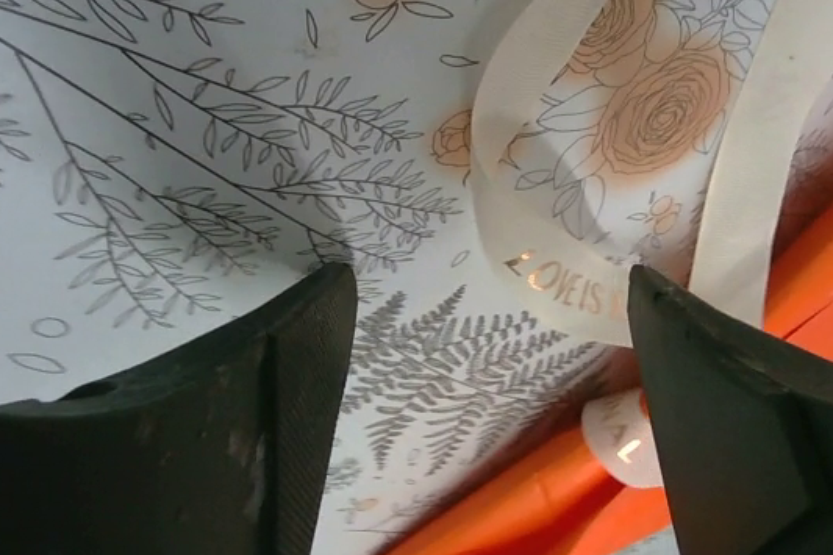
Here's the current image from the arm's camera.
lateral correction for the ribbon at column 810, row 53: right
